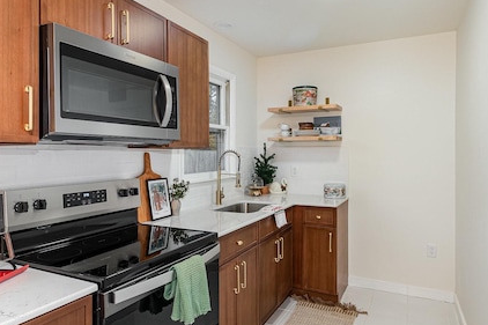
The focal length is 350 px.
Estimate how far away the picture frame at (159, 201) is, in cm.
240.6
